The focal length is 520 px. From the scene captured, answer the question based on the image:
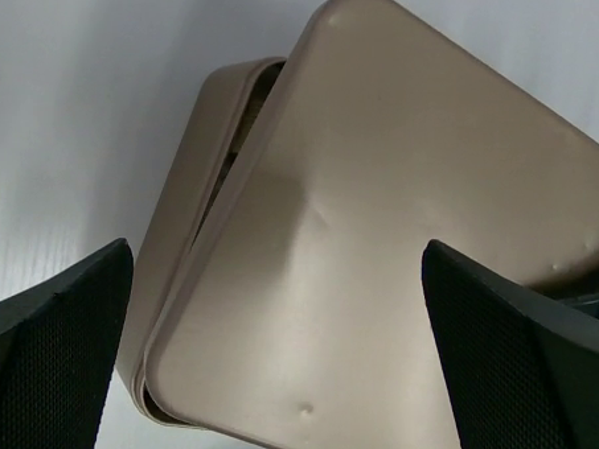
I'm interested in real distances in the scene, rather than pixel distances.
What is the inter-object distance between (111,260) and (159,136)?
15.8 cm

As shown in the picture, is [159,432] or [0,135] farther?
[159,432]

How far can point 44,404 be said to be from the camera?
9.5 cm

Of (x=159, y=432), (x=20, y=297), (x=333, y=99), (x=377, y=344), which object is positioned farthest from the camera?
(x=159, y=432)

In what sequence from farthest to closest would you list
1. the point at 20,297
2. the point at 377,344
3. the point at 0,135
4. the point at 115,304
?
the point at 0,135 → the point at 377,344 → the point at 115,304 → the point at 20,297

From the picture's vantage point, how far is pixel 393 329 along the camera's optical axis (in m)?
0.21

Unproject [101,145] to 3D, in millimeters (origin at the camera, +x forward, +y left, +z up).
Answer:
(260, 101, 40)

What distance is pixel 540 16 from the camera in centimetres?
42.5

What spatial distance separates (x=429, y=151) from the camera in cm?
20.7

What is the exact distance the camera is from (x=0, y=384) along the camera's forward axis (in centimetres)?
8.0

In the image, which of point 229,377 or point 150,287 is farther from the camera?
point 150,287

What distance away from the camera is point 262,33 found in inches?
11.65

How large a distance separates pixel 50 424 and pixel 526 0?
17.72 inches

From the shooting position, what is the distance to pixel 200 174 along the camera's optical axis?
245 millimetres

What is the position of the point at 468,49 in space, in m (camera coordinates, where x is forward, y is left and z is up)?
(0.387, -0.128, 0.133)

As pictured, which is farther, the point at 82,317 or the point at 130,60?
the point at 130,60

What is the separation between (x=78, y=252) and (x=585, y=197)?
0.25 meters

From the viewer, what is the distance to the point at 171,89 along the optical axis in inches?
10.77

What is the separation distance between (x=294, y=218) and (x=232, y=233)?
0.02 m

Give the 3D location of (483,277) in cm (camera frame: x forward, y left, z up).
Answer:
(11.6, -4.0, -1.2)

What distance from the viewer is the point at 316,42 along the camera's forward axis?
18.6 centimetres

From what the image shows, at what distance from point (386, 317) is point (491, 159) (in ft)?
0.26

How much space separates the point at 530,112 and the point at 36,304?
20.5 cm
